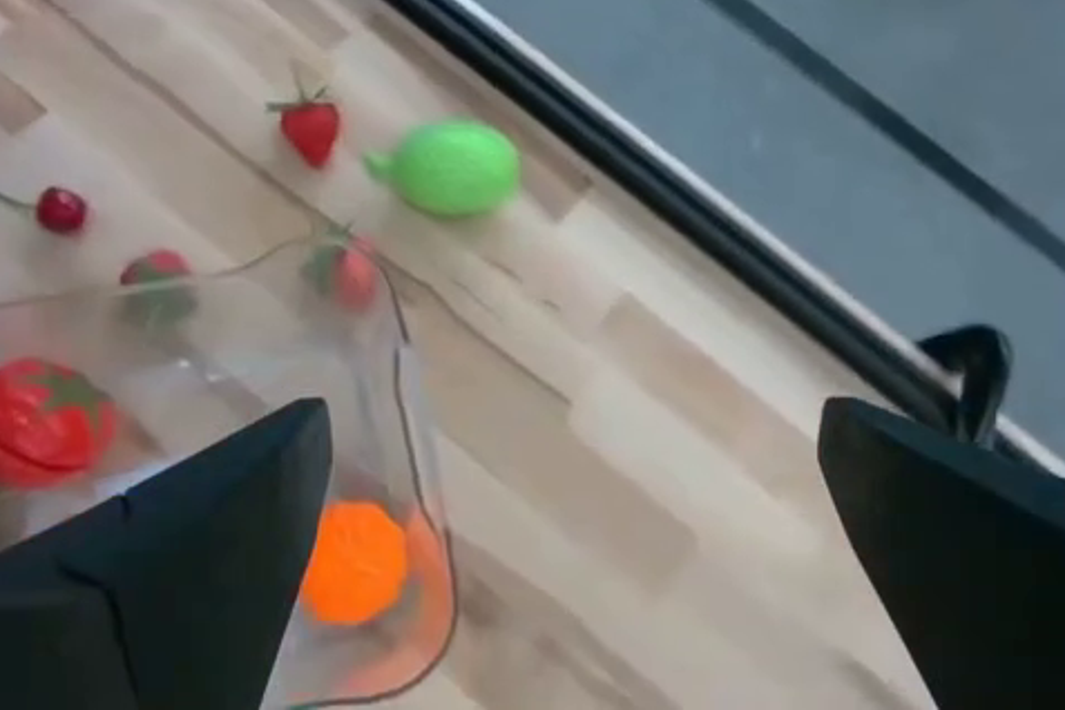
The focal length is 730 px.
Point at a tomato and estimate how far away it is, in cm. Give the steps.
Position in the image: (43, 418)
Edge pixels: (18, 486), (59, 365)
Size in pixels = sqrt((59 - 18)^2 + (486 - 365)^2) = 128 px
Physical size: about 5.1 cm
Depth = focal length * physical size / size in pixels = 730 * 5.1 / 128 = 29.1 cm
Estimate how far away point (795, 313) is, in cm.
43.6
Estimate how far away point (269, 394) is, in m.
0.364
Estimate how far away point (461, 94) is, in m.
0.443
